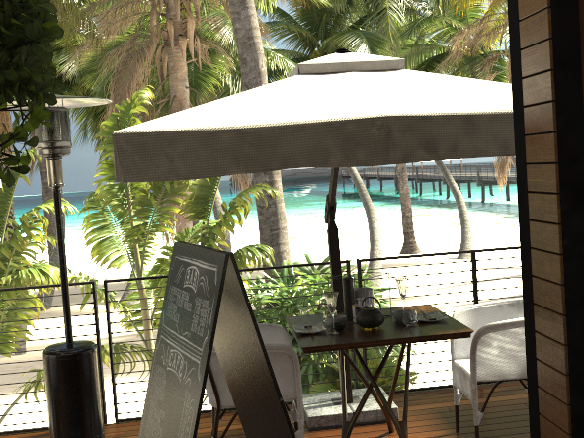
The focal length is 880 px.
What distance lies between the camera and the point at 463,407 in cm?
580

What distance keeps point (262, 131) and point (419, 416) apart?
270 cm

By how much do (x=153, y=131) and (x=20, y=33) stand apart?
263 cm

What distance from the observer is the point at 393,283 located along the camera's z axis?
2665 centimetres

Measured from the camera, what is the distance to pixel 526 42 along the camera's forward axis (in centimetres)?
349

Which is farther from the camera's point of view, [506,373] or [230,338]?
[506,373]

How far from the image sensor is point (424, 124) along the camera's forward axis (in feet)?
12.6

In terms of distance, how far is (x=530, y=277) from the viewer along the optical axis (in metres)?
3.64

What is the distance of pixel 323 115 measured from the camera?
153 inches

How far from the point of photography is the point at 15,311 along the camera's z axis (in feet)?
34.3

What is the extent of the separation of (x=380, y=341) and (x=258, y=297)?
6.67 metres

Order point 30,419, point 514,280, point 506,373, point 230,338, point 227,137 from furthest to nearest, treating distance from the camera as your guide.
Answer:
point 514,280 > point 30,419 > point 506,373 > point 227,137 > point 230,338

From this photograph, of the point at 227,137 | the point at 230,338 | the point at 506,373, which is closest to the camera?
the point at 230,338

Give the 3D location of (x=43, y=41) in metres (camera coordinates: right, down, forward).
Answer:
(-0.31, -0.22, 1.11)

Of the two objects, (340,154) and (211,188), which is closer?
(340,154)

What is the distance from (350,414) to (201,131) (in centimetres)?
256

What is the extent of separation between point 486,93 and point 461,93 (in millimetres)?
119

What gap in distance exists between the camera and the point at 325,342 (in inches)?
181

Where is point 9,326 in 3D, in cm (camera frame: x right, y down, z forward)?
(-333, 127, 1058)

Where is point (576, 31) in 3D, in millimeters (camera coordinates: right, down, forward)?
(1079, -712, 3265)

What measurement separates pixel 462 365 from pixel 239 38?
25.9 feet

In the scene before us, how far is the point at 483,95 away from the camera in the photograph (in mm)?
4163

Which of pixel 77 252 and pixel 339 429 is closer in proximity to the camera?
pixel 339 429
